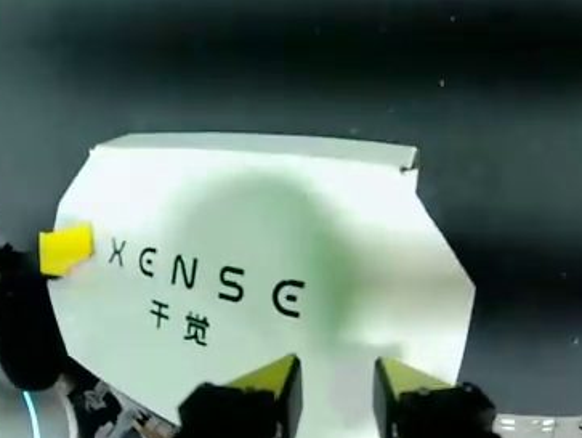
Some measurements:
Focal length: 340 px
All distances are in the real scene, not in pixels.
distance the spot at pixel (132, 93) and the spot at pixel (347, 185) approx. 0.172 meters
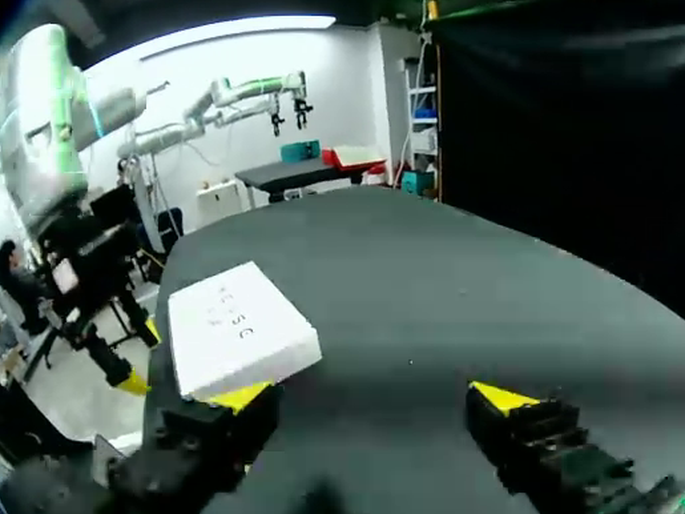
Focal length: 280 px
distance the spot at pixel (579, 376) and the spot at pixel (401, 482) approx. 0.203 meters
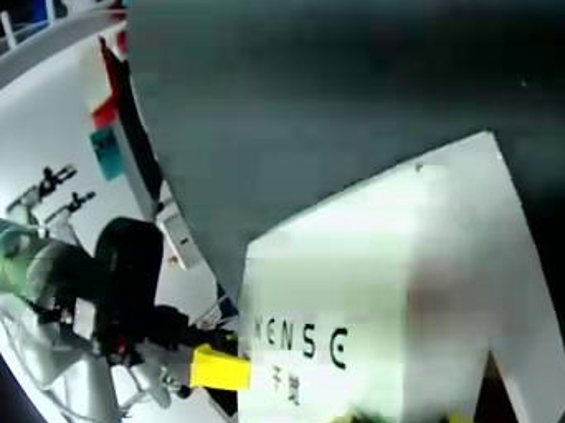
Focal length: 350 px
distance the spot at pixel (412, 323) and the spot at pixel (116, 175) approx. 2.352 meters
